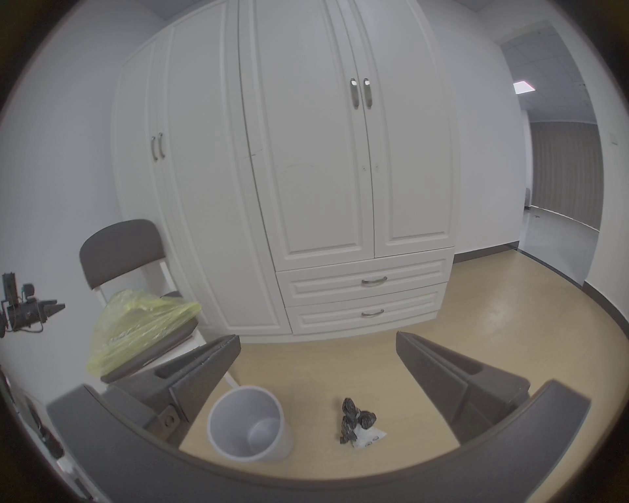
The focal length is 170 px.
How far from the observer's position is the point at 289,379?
2.114ft

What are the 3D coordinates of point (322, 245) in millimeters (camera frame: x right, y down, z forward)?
(28, -26, 631)

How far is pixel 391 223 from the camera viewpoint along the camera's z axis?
0.600 metres

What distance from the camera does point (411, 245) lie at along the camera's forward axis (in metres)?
0.633

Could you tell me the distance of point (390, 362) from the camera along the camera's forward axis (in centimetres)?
65.1

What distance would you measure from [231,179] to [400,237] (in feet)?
2.181

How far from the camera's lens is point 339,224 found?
602mm

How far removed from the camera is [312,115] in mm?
460

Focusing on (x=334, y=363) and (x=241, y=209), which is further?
(x=334, y=363)

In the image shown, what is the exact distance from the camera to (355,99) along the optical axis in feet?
1.423

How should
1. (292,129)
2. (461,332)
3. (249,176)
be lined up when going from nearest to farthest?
(292,129), (249,176), (461,332)

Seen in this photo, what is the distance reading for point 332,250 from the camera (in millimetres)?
640

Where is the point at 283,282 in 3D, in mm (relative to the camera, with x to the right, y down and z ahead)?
(-129, 127, 690)

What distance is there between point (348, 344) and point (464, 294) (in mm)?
895

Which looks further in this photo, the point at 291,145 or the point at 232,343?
the point at 291,145

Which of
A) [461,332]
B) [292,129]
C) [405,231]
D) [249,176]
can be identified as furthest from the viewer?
[461,332]

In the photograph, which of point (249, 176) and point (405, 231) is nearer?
point (249, 176)

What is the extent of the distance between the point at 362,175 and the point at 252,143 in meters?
0.389

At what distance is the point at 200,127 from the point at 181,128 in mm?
94

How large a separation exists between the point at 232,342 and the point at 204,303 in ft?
2.837

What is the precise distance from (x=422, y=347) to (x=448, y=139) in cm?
77.1

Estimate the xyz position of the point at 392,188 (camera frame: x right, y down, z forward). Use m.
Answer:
(0.278, -0.225, 0.552)

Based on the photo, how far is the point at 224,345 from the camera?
73mm
